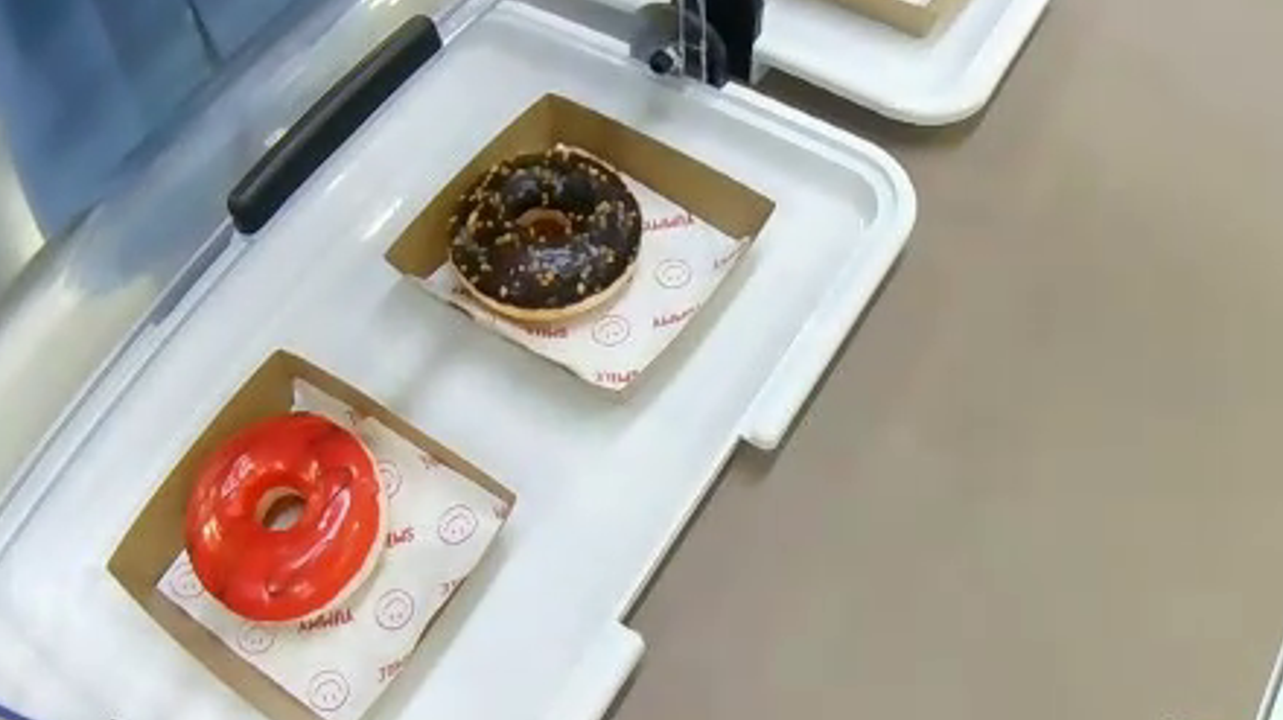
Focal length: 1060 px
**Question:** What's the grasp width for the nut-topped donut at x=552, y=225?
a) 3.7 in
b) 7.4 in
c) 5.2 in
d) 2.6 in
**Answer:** a

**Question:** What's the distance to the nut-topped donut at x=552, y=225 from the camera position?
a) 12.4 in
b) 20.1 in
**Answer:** b

